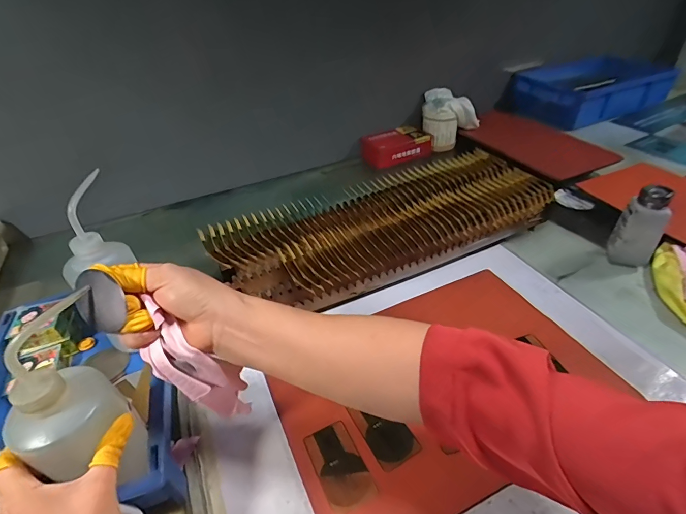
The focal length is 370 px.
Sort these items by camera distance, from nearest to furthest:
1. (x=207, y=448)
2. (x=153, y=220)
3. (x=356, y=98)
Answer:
(x=207, y=448) → (x=153, y=220) → (x=356, y=98)

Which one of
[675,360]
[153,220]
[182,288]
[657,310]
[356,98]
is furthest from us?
[356,98]

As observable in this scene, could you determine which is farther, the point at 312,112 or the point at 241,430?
the point at 312,112

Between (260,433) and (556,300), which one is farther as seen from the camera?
(556,300)

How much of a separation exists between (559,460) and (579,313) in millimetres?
403

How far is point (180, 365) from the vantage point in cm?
29.5

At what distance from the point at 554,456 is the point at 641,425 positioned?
47 mm

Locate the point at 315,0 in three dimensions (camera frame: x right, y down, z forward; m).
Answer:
(-0.072, -0.667, 0.969)

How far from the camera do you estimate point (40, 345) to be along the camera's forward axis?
47.6cm

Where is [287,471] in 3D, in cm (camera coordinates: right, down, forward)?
(-6.0, 22.9, 39.9)

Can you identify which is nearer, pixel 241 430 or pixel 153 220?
pixel 241 430

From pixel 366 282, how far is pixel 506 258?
253mm

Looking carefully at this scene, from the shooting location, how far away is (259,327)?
289mm

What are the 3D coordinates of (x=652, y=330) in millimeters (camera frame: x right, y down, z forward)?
(432, 103, 519)

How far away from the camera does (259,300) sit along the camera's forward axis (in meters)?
0.302

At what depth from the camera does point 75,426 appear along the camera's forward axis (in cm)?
28.8

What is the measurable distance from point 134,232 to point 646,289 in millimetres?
939

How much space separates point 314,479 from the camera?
0.387 metres

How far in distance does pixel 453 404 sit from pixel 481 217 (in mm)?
402

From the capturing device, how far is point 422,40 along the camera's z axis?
84.9 centimetres

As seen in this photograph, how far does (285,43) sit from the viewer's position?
105.2cm

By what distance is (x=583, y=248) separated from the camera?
0.664m

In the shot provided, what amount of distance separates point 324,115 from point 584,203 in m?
0.736
